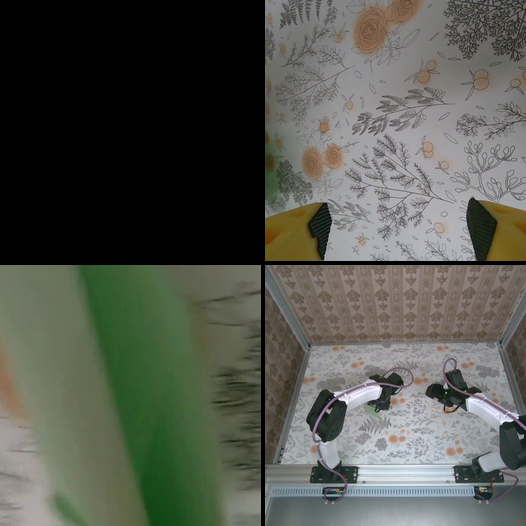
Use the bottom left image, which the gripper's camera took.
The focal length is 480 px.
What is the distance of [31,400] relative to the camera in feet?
0.518

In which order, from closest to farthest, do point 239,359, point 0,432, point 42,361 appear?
point 239,359 < point 42,361 < point 0,432

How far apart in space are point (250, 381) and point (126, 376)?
33 mm

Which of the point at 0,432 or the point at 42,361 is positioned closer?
the point at 42,361

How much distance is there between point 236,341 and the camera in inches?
4.89

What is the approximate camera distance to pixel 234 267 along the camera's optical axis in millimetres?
121

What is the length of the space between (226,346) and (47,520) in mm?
88

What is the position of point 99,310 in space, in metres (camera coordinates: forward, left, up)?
(0.129, 0.008, 0.023)

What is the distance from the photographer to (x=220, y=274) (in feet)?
0.403

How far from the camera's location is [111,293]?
0.128 metres

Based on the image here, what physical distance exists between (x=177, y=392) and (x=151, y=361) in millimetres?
10

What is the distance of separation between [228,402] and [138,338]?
0.030 meters

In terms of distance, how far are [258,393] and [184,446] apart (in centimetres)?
2.4

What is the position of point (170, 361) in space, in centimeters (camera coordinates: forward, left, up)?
(12.5, -1.1, 0.9)

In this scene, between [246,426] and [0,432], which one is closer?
[246,426]

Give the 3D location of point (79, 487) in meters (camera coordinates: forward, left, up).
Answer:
(0.149, 0.015, -0.029)

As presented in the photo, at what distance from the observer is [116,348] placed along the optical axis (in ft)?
0.416

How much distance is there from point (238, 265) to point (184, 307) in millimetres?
18

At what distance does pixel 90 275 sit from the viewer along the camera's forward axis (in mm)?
130

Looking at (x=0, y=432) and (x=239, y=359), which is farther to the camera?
(x=0, y=432)

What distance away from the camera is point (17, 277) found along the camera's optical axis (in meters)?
0.146

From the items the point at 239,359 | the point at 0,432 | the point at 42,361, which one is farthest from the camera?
the point at 0,432

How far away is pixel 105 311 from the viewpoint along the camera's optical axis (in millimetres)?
128
